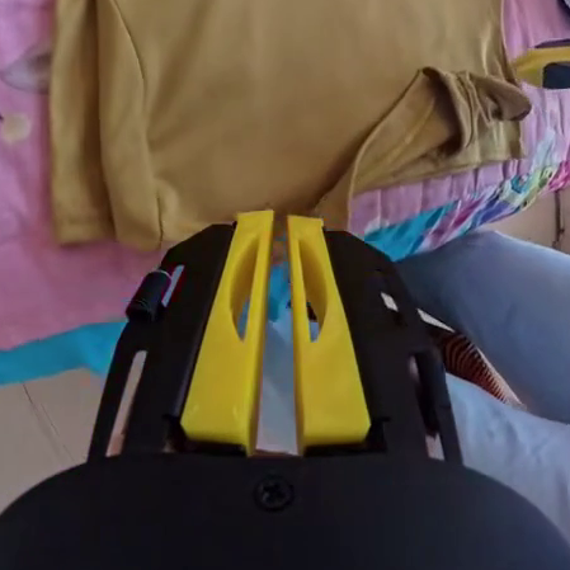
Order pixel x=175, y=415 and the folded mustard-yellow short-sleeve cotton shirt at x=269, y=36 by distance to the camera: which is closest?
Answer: pixel x=175, y=415
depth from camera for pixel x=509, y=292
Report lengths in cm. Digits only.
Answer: 44.8
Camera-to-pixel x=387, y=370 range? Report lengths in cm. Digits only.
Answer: 7.6
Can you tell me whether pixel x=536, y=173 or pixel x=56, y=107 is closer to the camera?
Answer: pixel x=56, y=107
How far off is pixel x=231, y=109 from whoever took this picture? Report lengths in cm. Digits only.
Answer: 22.4
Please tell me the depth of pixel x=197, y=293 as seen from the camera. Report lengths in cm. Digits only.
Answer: 9.0
